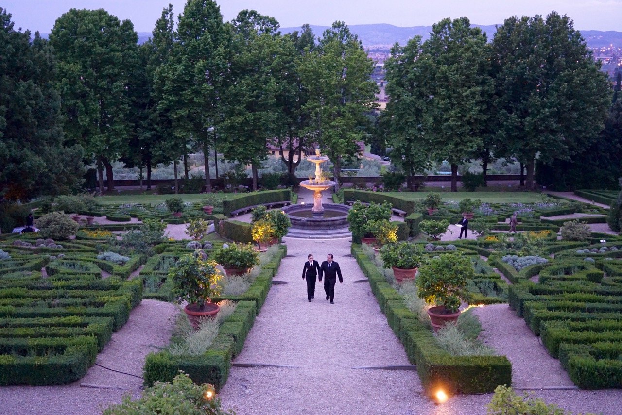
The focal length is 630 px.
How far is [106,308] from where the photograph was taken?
1202 centimetres

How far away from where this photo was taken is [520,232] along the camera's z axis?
69.0 feet

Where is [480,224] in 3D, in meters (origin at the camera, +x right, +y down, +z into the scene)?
(6.26, 0.63, 23.11)

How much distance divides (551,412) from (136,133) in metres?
34.4

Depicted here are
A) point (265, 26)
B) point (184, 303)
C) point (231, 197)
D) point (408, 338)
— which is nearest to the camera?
point (408, 338)

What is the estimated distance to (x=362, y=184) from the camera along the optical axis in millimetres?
38719

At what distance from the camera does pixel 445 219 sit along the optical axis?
2345cm

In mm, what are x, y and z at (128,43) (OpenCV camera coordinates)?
(-10865, -9725, 37156)

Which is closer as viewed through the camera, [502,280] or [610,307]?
[610,307]

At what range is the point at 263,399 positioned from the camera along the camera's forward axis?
30.7 ft

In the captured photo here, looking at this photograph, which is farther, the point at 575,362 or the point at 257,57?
the point at 257,57

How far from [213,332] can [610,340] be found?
676 centimetres

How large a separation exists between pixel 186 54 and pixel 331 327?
27.2m

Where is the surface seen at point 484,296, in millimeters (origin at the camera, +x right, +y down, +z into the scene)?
(4026, 2072, 14500)

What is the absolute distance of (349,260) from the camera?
20.7 meters

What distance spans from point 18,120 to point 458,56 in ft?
78.8

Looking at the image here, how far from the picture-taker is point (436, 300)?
12.0 meters

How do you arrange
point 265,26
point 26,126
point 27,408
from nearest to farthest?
point 27,408
point 26,126
point 265,26

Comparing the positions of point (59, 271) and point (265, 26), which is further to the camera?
point (265, 26)

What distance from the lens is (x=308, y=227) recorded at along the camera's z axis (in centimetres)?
2559

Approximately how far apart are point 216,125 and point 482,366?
29701mm

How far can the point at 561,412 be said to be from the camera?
6.25 meters

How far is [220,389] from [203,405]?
303cm
